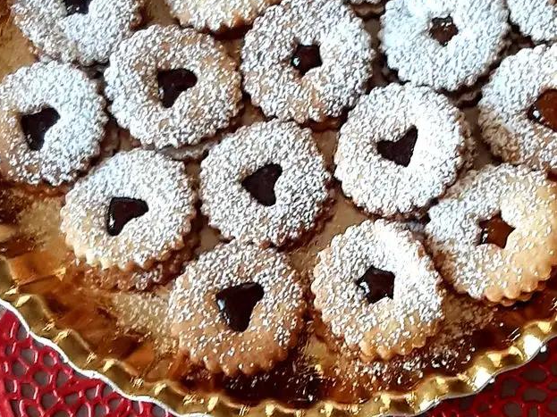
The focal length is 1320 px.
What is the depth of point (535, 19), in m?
0.49
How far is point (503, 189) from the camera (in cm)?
46.7
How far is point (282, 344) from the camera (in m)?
0.46
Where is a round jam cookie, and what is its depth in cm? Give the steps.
Location: (130, 213)
Endpoints: (73, 251), (186, 174)
Apparent size = √((186 - 73)² + (251 - 174)²) = 137 px
Actual size ≈ 5.0 cm
Depth = focal length × actual size / apparent size = 1320 × 5.0 / 137 = 48.2 cm
